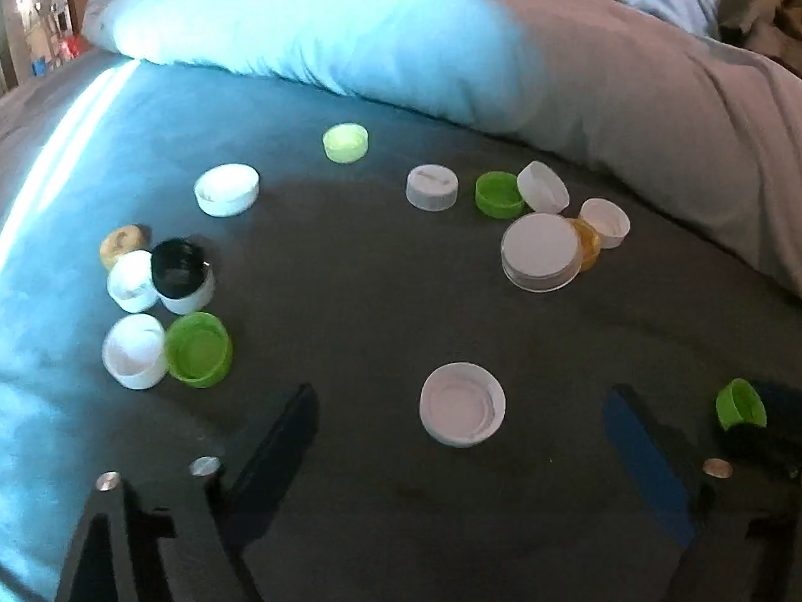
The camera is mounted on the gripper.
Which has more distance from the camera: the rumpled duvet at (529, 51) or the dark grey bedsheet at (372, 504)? The rumpled duvet.
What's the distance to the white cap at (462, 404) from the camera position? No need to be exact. ~13 cm.
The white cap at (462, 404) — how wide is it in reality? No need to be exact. ~3 cm.
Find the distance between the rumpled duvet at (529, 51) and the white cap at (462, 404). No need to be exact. ~21 cm.
